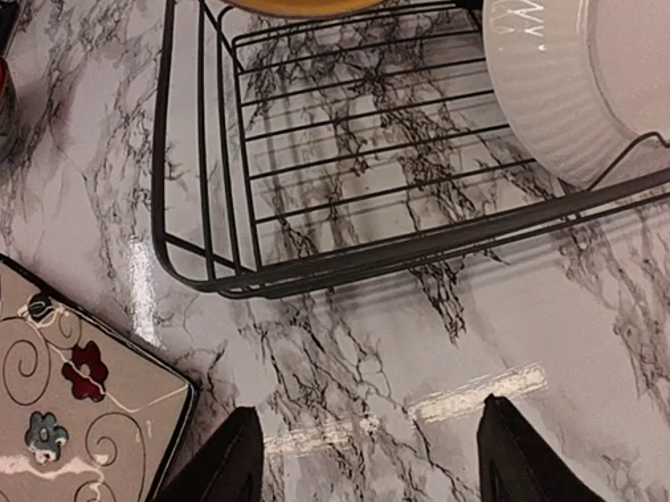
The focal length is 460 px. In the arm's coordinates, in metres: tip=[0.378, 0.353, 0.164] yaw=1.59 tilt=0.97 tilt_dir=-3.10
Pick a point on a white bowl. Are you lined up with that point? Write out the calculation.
White bowl: at (604, 15)
Where the gripper would land if it went straight down: (376, 426)
Offset right in the image ≈ 0.122 m
Offset up in the image ≈ 0.175 m
Image right, in the arm's axes = (cos(yaw), sin(yaw)) = (cos(1.59), sin(1.59)) = (-0.019, 1.000)
Image up, in the arm's axes = (-sin(yaw), cos(yaw)) = (-1.000, -0.019)
Move = offset right · image right + offset up · image up = 0.122 · (-0.019, 1.000) + 0.175 · (-1.000, -0.019) = (-0.177, 0.119) m
Goal = tip + move = (0.378, 0.353) + (-0.177, 0.119) = (0.201, 0.472) m
Length of the move = √((-0.177)² + 0.119²) = 0.213 m
Lined up (within 0.02 m)? 0.213 ≥ 0.02, so no
